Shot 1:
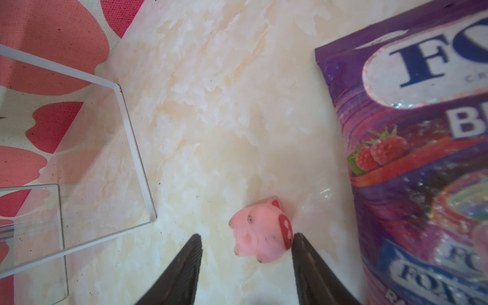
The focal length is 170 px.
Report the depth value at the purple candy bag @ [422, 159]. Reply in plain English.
The depth of the purple candy bag @ [422, 159] is 7.0 cm.

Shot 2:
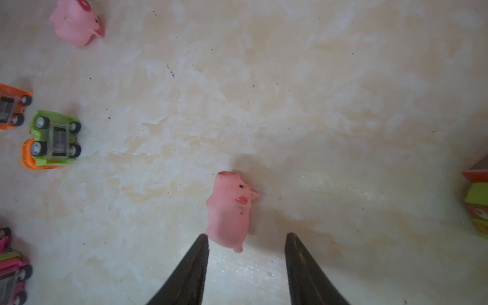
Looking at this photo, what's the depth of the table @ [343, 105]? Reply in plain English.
The table @ [343, 105] has a depth from the camera of 12.7 cm.

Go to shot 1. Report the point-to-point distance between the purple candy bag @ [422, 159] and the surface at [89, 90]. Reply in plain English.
A straight line from the purple candy bag @ [422, 159] to the surface at [89, 90] would be 46.2 cm long.

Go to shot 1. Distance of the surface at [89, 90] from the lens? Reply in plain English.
The range from the camera to the surface at [89, 90] is 32.5 cm.

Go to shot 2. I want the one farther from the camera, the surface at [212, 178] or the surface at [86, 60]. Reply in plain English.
Of the surface at [212, 178] and the surface at [86, 60], the more remote from the camera is the surface at [86, 60].

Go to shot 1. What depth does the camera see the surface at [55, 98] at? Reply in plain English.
The camera sees the surface at [55, 98] at a depth of 31.8 cm.

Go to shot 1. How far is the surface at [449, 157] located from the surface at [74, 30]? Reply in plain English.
The Euclidean distance from the surface at [449, 157] to the surface at [74, 30] measures 42.2 cm.

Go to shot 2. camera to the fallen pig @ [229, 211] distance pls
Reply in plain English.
The fallen pig @ [229, 211] lies at roughly 10.8 cm from the camera.

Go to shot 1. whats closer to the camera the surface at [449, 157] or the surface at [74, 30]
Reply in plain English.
The nearer to the camera, of the surface at [449, 157] and the surface at [74, 30], is the surface at [449, 157].

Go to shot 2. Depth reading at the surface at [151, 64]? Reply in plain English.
Seen from the camera, the surface at [151, 64] lies at a depth of 16.8 cm.

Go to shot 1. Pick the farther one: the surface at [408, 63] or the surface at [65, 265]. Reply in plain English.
Of the surface at [408, 63] and the surface at [65, 265], the one farther from the camera is the surface at [65, 265].

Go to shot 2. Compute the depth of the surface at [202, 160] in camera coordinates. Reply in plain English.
The distance between the lens and the surface at [202, 160] is 14.6 cm.

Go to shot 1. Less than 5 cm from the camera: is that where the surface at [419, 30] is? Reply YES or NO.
NO

